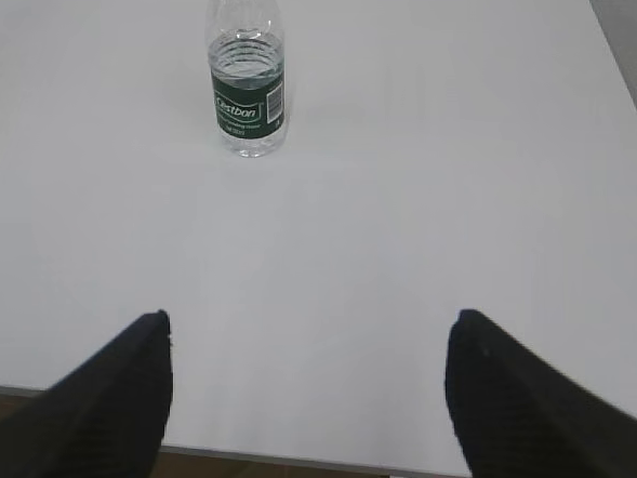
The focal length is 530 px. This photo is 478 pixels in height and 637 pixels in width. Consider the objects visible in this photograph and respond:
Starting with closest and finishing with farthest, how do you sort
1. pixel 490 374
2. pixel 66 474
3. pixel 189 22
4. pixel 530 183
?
pixel 66 474 → pixel 490 374 → pixel 530 183 → pixel 189 22

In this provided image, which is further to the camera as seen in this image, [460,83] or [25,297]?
[460,83]

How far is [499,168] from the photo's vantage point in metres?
0.466

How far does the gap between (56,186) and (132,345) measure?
38.6 cm

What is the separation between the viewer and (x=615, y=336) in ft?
1.240

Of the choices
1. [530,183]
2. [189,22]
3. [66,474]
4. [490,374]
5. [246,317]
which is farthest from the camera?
[189,22]

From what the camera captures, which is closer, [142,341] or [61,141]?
[142,341]

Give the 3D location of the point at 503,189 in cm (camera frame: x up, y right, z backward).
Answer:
(4.2, 15.6, -45.2)

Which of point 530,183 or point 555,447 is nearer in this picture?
point 555,447

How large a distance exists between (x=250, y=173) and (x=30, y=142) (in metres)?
0.195

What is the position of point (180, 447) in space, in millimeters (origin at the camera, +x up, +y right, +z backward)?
(-125, -83, -326)

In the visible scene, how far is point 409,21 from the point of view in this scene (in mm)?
588

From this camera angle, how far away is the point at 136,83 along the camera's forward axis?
509mm

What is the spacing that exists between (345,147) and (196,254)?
0.545ft

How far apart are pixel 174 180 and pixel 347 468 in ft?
0.852

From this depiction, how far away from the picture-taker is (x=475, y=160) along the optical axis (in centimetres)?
47.0

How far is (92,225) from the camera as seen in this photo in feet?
1.354

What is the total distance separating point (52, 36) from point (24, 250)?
0.886 feet

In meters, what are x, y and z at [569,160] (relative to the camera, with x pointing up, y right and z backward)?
(0.070, 0.222, -0.474)

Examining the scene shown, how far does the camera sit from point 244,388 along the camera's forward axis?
34.6 cm

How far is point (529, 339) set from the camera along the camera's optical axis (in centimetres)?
37.4

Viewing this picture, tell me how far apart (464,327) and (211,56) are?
341mm

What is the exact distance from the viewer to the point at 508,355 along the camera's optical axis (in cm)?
9.4
